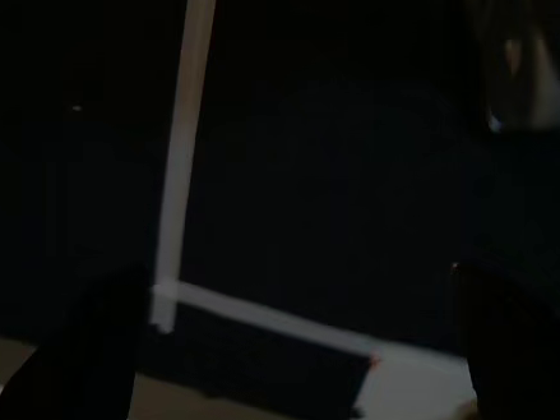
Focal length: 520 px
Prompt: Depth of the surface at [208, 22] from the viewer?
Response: ~373 millimetres

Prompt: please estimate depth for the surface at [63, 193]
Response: ~452 millimetres

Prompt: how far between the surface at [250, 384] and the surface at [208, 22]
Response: ~335 millimetres

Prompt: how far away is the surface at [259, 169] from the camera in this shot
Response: ~413 millimetres

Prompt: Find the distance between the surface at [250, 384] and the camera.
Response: ~508 millimetres

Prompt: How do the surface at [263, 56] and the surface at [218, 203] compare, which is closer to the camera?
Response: the surface at [263, 56]

